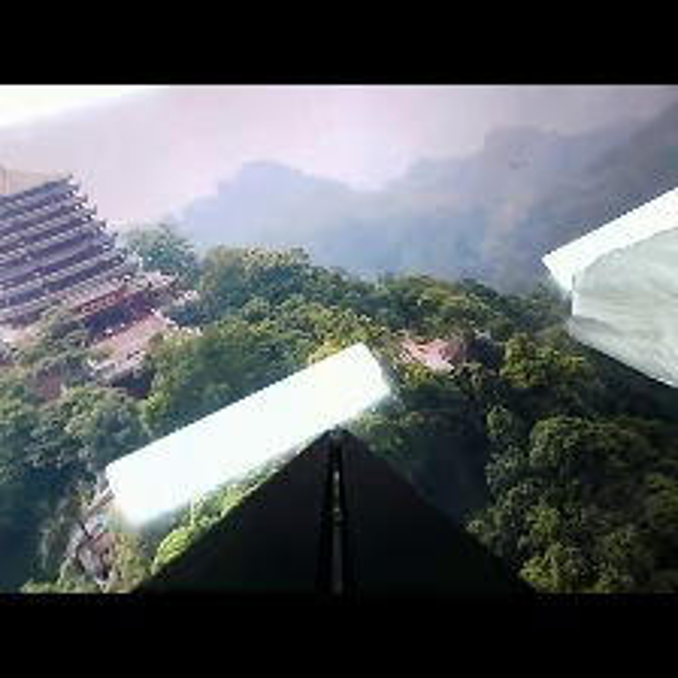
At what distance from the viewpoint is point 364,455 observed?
0.533ft

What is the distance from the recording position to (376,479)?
147mm

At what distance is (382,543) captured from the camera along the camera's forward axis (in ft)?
0.41

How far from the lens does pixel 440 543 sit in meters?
0.12

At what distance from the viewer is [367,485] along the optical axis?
0.14 meters

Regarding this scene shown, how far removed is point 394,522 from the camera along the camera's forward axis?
128 millimetres

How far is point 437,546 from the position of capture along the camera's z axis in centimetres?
11.9

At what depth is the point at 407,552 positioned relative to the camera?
0.12m
